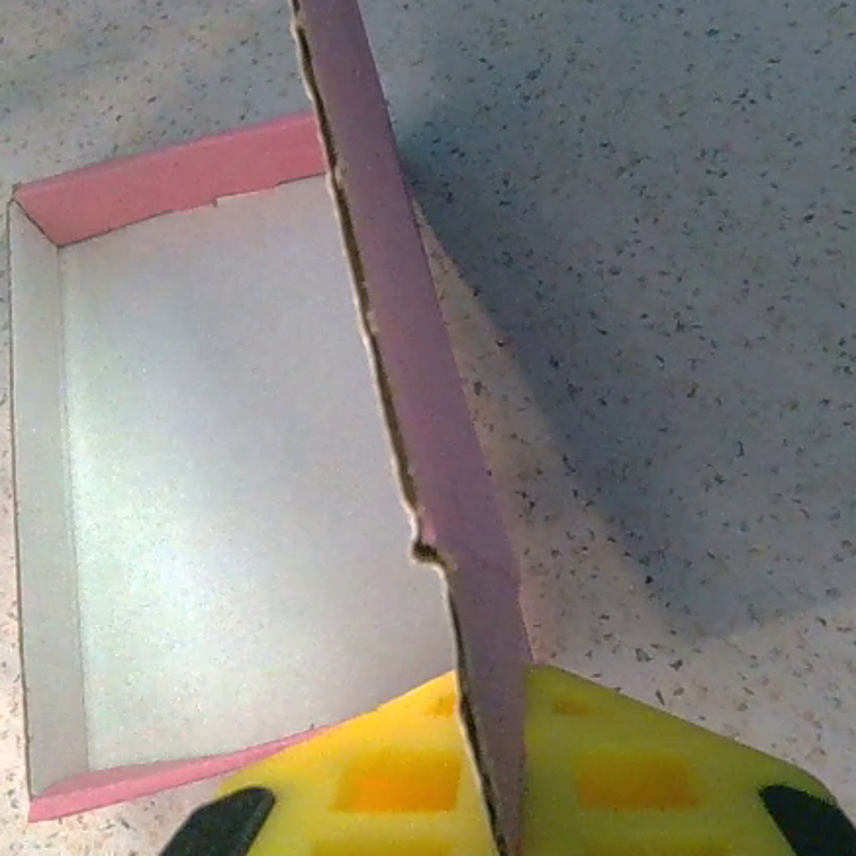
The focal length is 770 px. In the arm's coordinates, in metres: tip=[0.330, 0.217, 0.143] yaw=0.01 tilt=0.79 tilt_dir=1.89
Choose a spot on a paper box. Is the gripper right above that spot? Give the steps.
Paper box: at (261, 541)
Spot straight below the gripper: (652, 673)
Error right in the picture ≈ -0.126 m
Error up in the picture ≈ 0.041 m
Picture right, in the arm's axes = (cos(yaw), sin(yaw)) = (cos(0.01), sin(0.01)) = (1.000, 0.010)
Picture up, in the arm's axes = (-sin(yaw), cos(yaw)) = (-0.010, 1.000)
Move = error right * picture right + error up * picture up = -0.126 * (1.000, 0.010) + 0.041 * (-0.010, 1.000) = (-0.126, 0.040) m
Target = tip + move = (0.330, 0.217) + (-0.126, 0.040) = (0.204, 0.257) m
Length of the move = sqrt((-0.126)^2 + 0.040^2) = 0.132 m
Lined up (within 0.02 m)? 0.132 >= 0.02, so no
